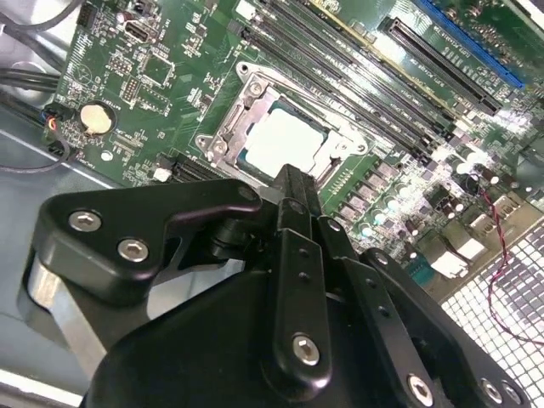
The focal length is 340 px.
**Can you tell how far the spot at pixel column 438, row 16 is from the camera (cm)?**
19.0 centimeters

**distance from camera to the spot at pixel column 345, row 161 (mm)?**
242 millimeters

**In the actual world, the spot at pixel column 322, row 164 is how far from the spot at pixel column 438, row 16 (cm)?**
10.9 centimeters

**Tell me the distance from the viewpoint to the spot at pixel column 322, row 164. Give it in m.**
0.234 meters

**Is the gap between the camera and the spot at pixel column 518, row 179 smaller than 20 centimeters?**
no

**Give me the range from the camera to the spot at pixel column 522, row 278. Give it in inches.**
8.4 inches

